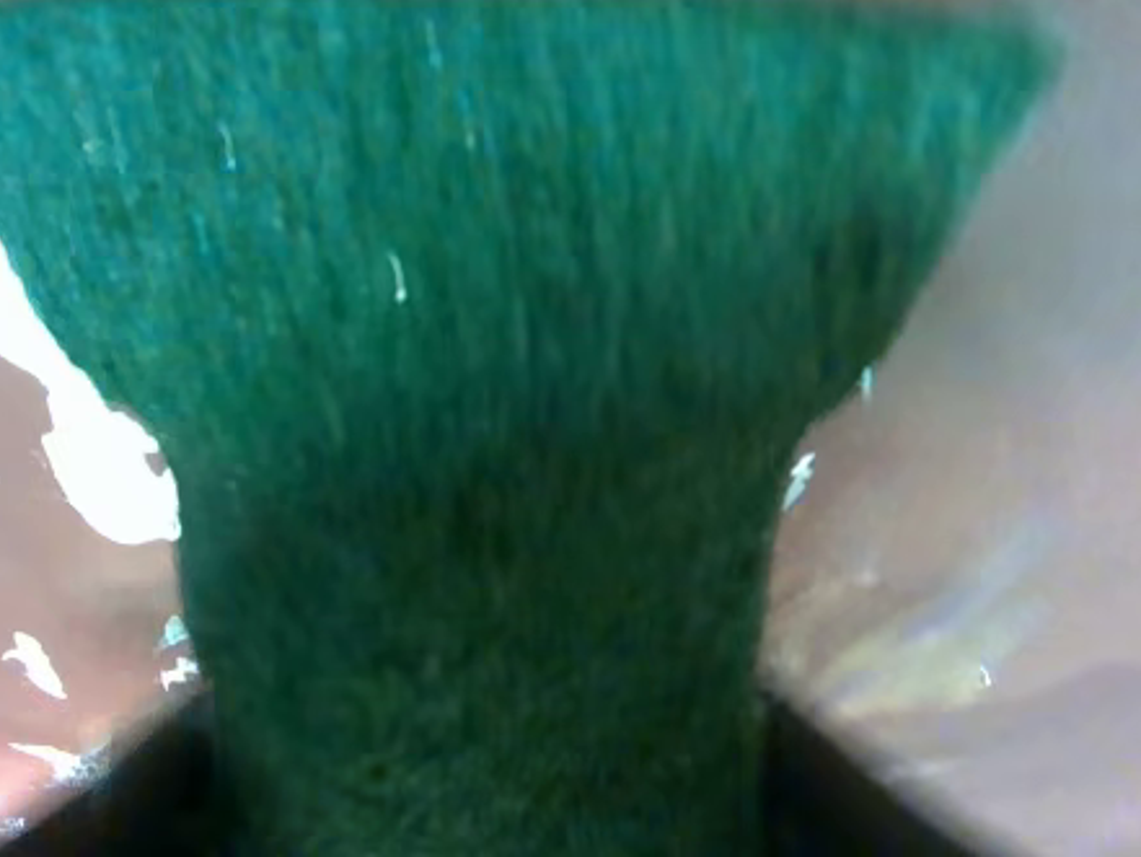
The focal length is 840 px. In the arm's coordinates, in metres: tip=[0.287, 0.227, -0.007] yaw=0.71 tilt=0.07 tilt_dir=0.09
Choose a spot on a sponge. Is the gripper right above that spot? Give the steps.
Sponge: pixel (474, 231)
Going straight down, the gripper lands at: (477, 691)
Error right in the image ≈ -0.001 m
Error up in the image ≈ 0.057 m
Image right, in the arm's axes = (cos(yaw), sin(yaw)) = (cos(0.71), sin(0.71)) = (0.758, 0.652)
Image up, in the arm's axes = (-sin(yaw), cos(yaw)) = (-0.652, 0.758)
Move = error right × image right + error up × image up = -0.001 × (0.758, 0.652) + 0.057 × (-0.652, 0.758) = (-0.038, 0.043) m
New position = tip + move = (0.287, 0.227) + (-0.038, 0.043) = (0.249, 0.270) m
Length of the move = √((-0.038)² + 0.043²) = 0.057 m
Lined up (within 0.02 m)? 0.057 ≥ 0.02, so no
